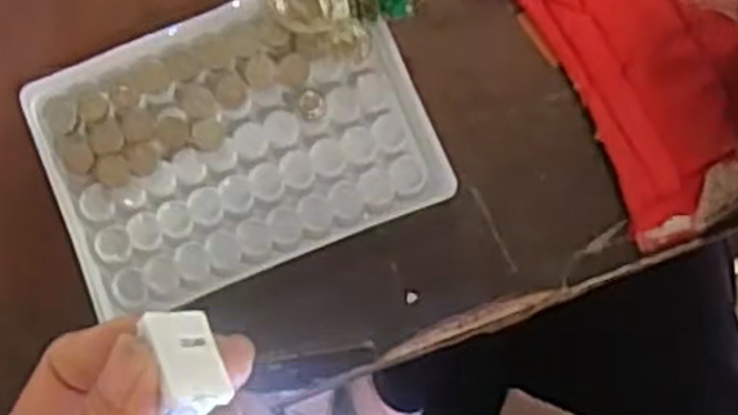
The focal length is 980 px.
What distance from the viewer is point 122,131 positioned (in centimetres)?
33.7

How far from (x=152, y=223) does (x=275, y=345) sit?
60mm

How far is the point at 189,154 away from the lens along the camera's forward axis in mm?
338

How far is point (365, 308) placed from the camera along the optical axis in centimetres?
33.9

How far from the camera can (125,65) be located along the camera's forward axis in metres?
0.342

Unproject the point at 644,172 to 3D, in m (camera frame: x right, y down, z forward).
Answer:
(0.092, -0.012, 0.342)

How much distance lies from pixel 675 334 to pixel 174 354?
301 millimetres

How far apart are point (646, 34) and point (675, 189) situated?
5.5 cm

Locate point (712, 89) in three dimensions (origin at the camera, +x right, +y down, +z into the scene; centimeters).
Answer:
(11.6, -4.1, 34.8)

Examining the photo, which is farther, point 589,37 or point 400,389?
point 400,389

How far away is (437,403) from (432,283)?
0.193 meters

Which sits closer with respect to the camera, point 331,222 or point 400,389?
point 331,222

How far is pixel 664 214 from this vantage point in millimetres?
338

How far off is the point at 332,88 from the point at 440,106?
3.9 cm

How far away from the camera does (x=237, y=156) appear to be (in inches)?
13.38

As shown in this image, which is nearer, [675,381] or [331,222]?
[331,222]

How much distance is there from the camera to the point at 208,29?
1.130 ft

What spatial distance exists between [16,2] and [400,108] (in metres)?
0.146

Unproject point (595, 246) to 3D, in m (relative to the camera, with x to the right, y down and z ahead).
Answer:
(0.076, 0.013, 0.343)

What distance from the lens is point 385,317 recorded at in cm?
33.9

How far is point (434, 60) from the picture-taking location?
0.352 meters
